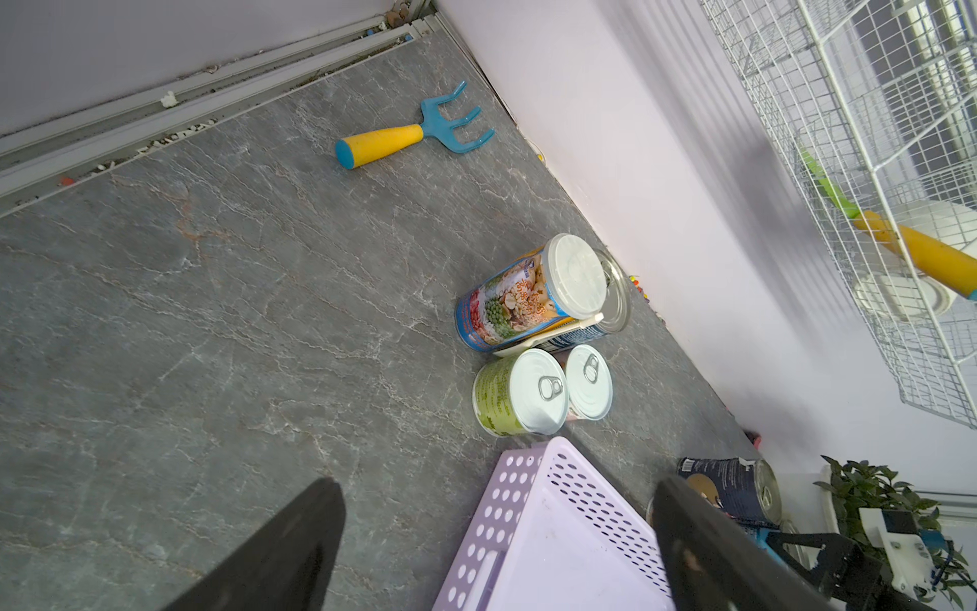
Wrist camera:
How far apart sideways are the gripper tips and the basket seen at (557, 544), and in what direction? Give it in cm. -> right by 6.7 cm
The tall can seen at (547, 289) sideways from the fingers: how far? Give it in cm. -> right by 4.2 cm
In gripper-forward terms, how far away is the green can seen at (520, 401) from the tips? Give it in cm. -> approximately 17.4 cm
